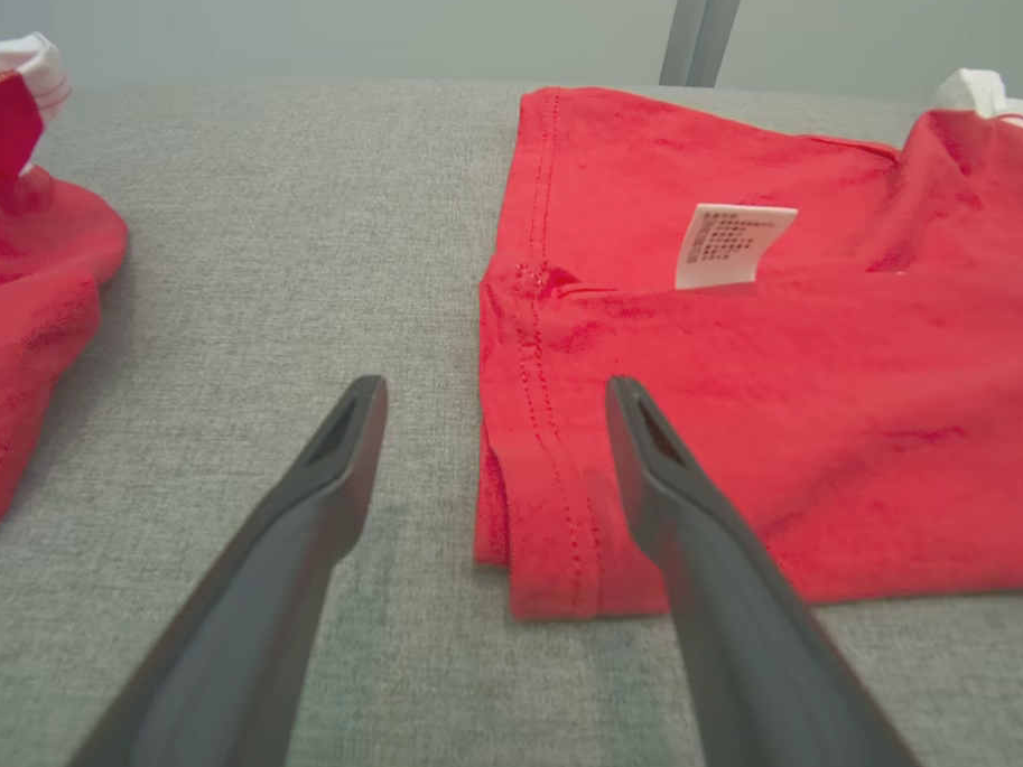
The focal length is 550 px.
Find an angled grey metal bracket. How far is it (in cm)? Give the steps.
Position in the image: (706, 9)
Edges: (672, 24), (729, 36)
Apparent span = √((729 − 672)² + (36 − 24)²) = 58 px
Actual span ≈ 6.1 cm
Distance from the camera = focal length × actual span / apparent span = 550 × 6.1 / 58 = 57.8 cm
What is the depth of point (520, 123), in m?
0.236
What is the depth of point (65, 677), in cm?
10.4
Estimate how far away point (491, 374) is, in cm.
14.4
